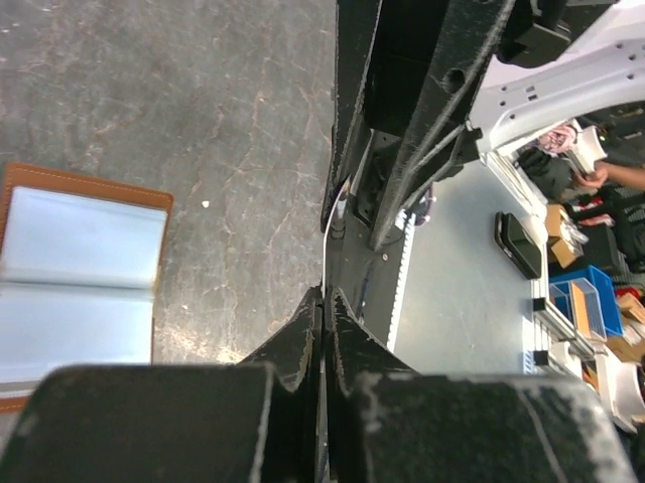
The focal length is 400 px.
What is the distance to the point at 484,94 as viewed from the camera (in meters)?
0.44

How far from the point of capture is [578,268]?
112.03 inches

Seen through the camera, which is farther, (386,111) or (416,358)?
(416,358)

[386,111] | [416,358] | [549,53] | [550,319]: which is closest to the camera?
[386,111]

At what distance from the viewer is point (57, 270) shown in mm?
263

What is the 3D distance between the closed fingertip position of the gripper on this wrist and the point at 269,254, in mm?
261

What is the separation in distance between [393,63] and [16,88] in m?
0.28

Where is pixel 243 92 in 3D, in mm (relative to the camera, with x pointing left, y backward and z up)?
(95, -438, 168)

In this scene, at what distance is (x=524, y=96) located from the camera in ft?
1.39

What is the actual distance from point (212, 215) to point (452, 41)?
0.27 m

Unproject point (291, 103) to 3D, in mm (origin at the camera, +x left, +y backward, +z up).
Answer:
(45, -486, 172)

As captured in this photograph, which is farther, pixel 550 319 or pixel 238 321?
pixel 550 319

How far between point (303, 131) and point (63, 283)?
0.31 metres

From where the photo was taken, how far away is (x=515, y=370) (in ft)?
0.11

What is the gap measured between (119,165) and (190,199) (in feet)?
0.21

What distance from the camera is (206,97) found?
403mm

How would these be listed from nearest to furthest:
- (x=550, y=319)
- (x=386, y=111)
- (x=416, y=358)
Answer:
(x=386, y=111), (x=416, y=358), (x=550, y=319)

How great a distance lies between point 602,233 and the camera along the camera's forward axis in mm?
3117

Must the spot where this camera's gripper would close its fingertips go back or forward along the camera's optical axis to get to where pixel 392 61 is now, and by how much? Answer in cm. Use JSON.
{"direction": "forward", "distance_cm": 4.3}

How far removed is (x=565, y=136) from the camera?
987 millimetres

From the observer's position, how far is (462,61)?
0.514 ft

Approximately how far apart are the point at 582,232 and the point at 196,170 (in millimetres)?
3416

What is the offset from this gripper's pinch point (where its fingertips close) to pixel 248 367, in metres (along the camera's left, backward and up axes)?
(0.005, 0.115, 0.009)

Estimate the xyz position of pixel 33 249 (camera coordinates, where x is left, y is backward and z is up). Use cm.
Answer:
(19.0, -25.2, -0.4)

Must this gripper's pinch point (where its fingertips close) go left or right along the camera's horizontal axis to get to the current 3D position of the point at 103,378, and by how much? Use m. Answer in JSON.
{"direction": "left", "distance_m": 0.017}

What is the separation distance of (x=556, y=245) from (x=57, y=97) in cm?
310.1

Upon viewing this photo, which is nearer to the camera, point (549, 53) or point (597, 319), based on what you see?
point (549, 53)
